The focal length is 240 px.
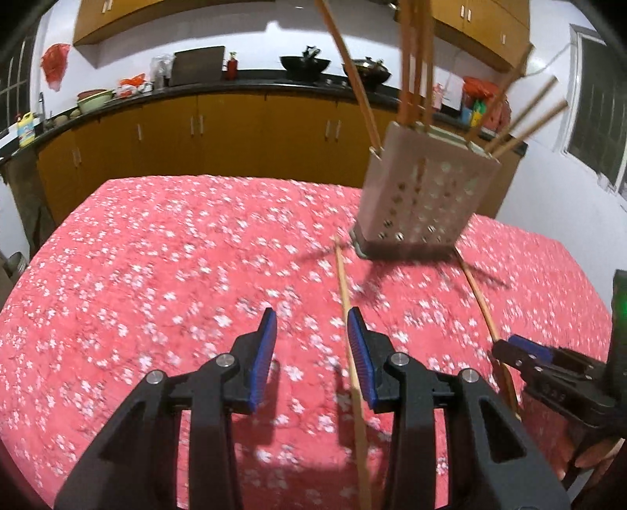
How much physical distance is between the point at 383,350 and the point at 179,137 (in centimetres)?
151.2

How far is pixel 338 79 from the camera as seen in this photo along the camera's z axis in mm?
1410

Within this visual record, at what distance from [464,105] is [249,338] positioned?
2.325 meters

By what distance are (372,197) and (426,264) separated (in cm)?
11.2

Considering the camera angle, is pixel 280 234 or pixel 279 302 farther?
pixel 280 234

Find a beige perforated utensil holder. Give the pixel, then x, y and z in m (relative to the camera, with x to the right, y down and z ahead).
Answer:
[423, 196], at (0.108, -0.057, 0.211)

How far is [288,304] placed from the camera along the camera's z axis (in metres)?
0.201

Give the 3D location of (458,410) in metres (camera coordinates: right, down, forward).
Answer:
(0.048, 0.050, 0.056)

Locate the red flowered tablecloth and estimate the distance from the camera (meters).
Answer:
(157, 255), 0.220 meters

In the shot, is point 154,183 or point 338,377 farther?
point 154,183

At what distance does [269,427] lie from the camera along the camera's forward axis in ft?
0.405

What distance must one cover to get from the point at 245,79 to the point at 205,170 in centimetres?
69.9

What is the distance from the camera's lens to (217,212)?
0.290m

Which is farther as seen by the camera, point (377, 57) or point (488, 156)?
point (377, 57)

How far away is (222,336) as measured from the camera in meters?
0.168

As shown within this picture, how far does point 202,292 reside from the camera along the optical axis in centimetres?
19.5

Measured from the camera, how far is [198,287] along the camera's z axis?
199 millimetres

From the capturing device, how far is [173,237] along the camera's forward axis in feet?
0.802

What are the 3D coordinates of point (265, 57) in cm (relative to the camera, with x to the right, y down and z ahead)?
(-34.0, -144.5, 128.9)
